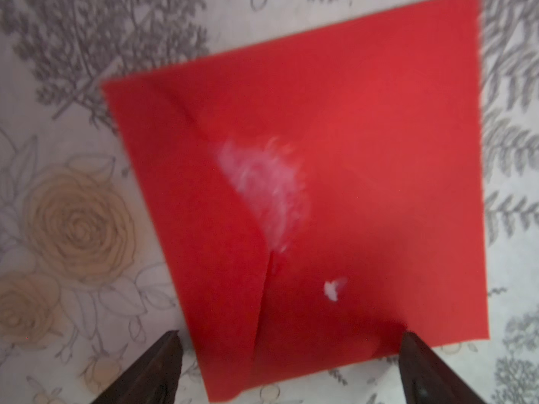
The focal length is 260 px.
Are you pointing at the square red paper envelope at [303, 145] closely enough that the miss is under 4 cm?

Nope

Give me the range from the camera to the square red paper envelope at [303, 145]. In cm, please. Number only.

7.9

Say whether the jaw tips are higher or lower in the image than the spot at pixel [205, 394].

Higher

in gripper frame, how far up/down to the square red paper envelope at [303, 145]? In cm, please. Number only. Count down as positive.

-6.5

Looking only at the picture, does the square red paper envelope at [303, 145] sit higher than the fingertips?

Yep

